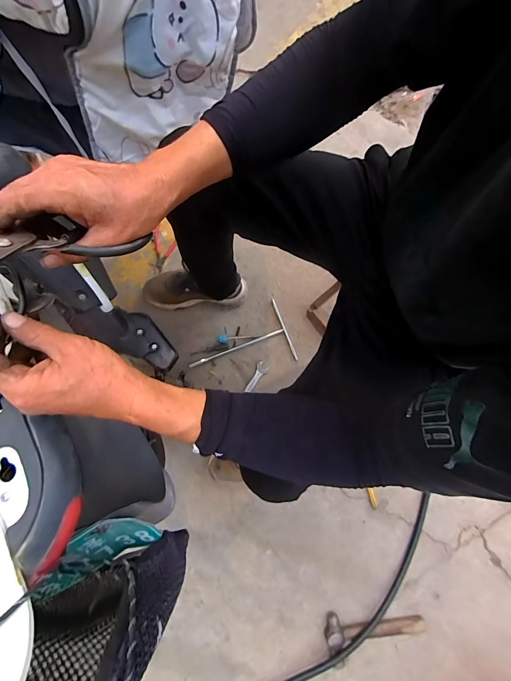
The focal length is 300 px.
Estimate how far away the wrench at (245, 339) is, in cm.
86.3
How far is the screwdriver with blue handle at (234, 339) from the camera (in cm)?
85.8
